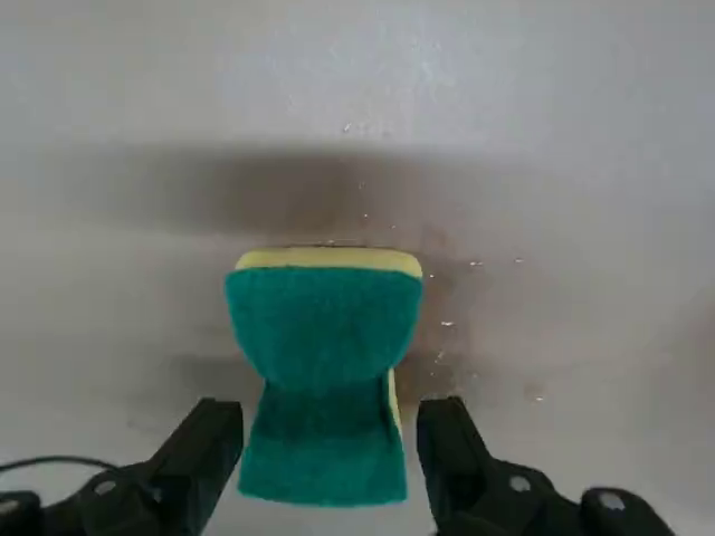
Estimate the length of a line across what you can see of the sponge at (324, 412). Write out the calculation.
True size ≈ 10.2 cm
Edges: (324, 247), (324, 506)
Size in the image = 506 - 247 = 259 px
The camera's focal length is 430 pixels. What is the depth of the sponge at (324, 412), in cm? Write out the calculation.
Distance from the camera = focal length × true size / size in the image = 430 × 10.2 / 259 = 16.9 cm
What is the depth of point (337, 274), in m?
0.145
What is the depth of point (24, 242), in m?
0.173
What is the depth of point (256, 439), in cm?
16.8
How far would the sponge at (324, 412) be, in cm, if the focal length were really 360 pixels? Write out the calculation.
Distance from the camera = focal length × true size / size in the image = 360 × 10.2 / 259 = 14.2 cm
